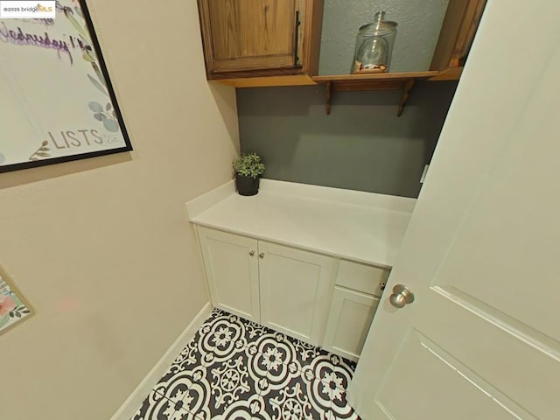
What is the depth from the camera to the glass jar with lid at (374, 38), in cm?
97.4
